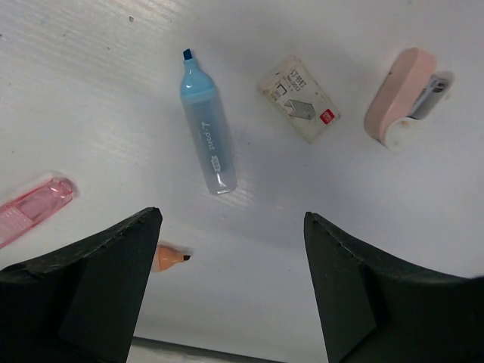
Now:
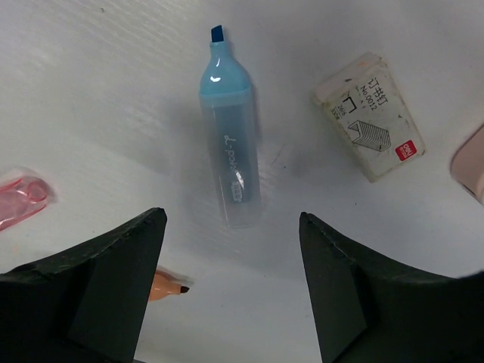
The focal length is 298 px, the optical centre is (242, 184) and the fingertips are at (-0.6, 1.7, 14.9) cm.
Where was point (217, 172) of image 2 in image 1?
[199, 150]
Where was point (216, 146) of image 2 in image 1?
[197, 131]
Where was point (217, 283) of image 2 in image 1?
[212, 249]
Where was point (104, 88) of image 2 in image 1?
[112, 102]
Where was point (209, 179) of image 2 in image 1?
[194, 159]
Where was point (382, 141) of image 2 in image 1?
[309, 112]
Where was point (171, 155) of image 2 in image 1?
[165, 143]
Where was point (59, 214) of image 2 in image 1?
[81, 206]
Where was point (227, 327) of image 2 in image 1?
[226, 289]
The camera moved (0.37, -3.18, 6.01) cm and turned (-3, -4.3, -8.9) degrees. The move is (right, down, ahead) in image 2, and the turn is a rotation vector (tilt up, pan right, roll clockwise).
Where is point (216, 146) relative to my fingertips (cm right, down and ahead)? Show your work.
Match in image 1: (197, 131)
Lens distortion: small
Without the rotation = (197, 131) rotated by (3, 4.3, 8.9) degrees = (229, 111)
Parallax in y = 111 - 146 = -35 px
Pixels from centre = 111 - 184 = -73 px
Depth = (focal length * move down - pixels from centre * move ahead) / parallax = (298 * (-3.18) - (-73) * 6.01) / (-35) = (-947.64 - (-438.73)) / (-35) = -508.91 / (-35) = 14.5 cm
Right of the camera = (x - centre x) * depth / focal length = (216 - 242) * 14.5 / 298 = -1.3 cm
Down from the camera = (y - centre y) * depth / focal length = (146 - 184) * 14.5 / 298 = -1.8 cm
From the fingertips = (right, down, depth) - fingertips = (-1.3, -1.8, 14.5) - (-0.6, 1.7, 14.9) = (-0.7, -3.5, -0.4) cm
Between the fingers? no
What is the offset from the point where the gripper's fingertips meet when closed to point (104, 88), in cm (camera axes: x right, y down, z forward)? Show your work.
Match in image 1: (112, 102)
Lens distortion: small
Without the rotation = (112, 102) rotated by (3, 4.3, 8.9) degrees = (151, 70)
Parallax in x = 151 - 104 = 47 px
Pixels from centre = 151 - 242 = -91 px
Depth = (focal length * move right - pixels from centre * move ahead) / parallax = (298 * 0.37 - (-91) * 6.01) / 47 = (110.26 - (-546.91)) / 47 = 657.17 / 47 = 14.0 cm
Right of the camera = (x - centre x) * depth / focal length = (104 - 242) * 14.0 / 298 = -6.5 cm
Down from the camera = (y - centre y) * depth / focal length = (88 - 184) * 14.0 / 298 = -4.5 cm
From the fingertips = (right, down, depth) - fingertips = (-6.5, -4.5, 14.0) - (-0.6, 1.7, 14.9) = (-5.9, -6.2, -0.9) cm
Between the fingers? no
